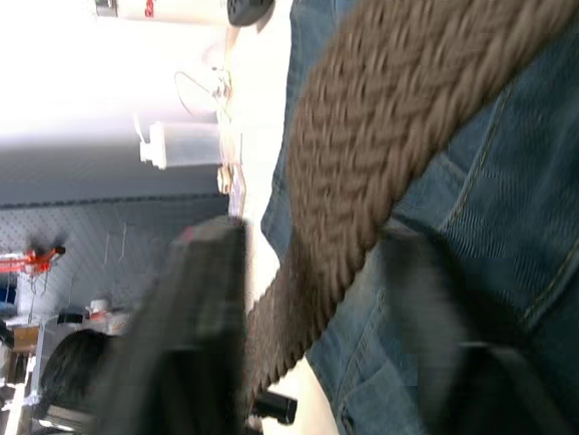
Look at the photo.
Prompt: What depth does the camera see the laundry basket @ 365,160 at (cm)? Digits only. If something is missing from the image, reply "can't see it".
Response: can't see it

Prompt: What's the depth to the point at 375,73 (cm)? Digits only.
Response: 6.3

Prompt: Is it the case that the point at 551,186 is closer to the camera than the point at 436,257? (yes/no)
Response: no

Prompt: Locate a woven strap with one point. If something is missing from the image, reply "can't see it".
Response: 390,139

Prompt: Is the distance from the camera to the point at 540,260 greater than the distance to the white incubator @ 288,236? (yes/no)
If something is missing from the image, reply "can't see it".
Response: can't see it

